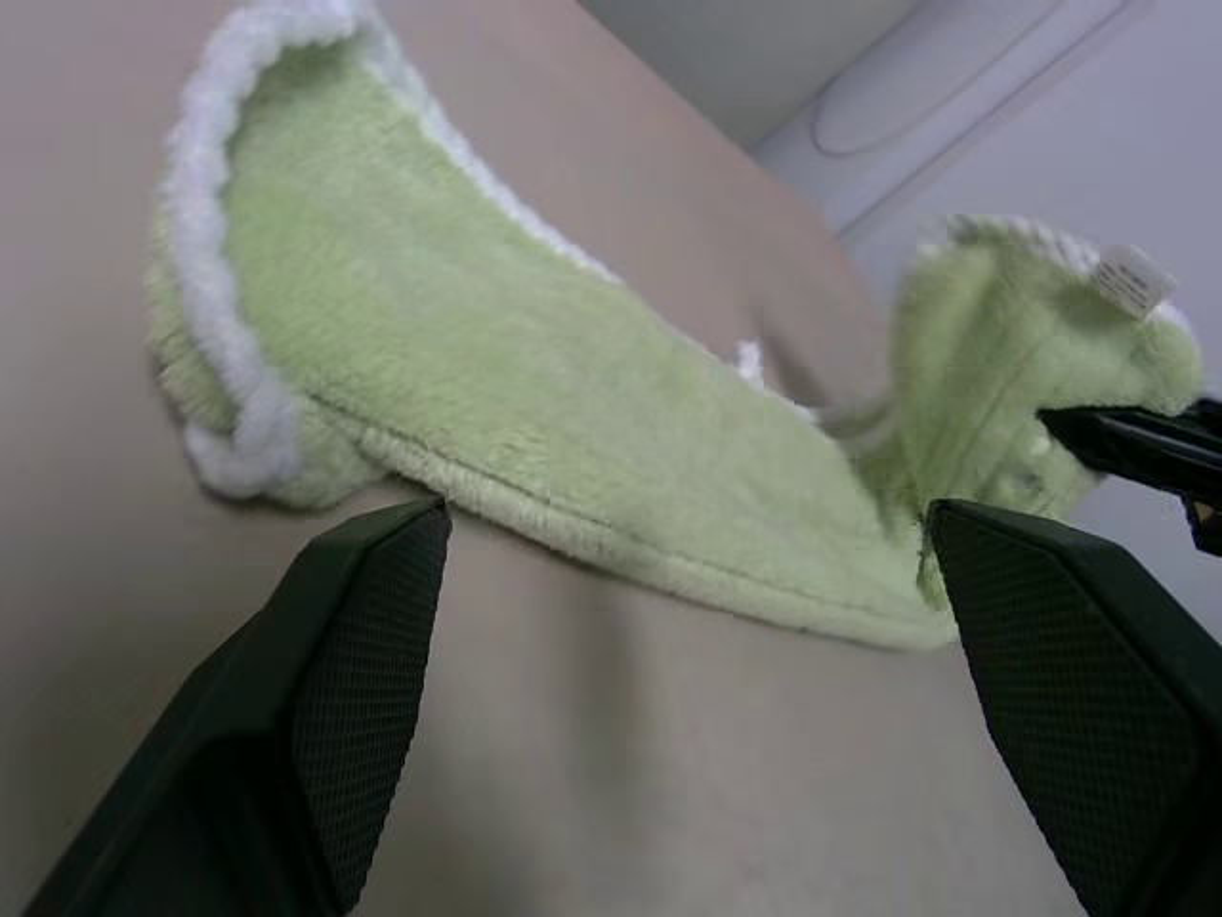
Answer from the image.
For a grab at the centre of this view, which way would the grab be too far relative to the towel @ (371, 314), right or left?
Right
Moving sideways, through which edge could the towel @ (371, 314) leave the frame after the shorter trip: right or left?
Left
